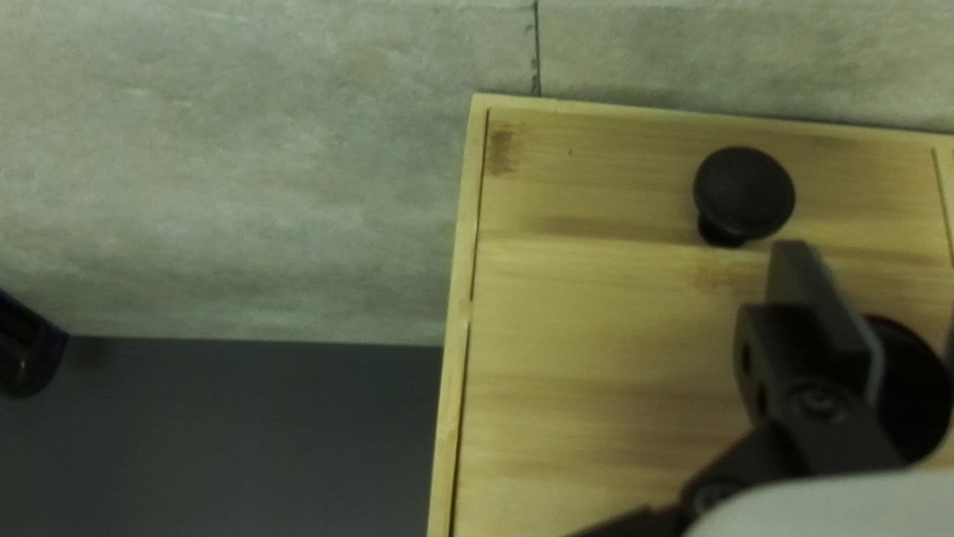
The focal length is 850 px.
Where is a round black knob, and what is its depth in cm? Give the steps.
Position in the image: (743, 185)
Edges: (695, 203), (793, 187)
Span in pixels = √((793 − 695)² + (203 − 187)²) = 99 px
True span ≈ 2.7 cm
Depth = focal length × true span ÷ span in pixels = 850 × 2.7 ÷ 99 = 23.2 cm
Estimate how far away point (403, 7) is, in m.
0.26
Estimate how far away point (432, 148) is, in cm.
32.4
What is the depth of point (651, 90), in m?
0.28
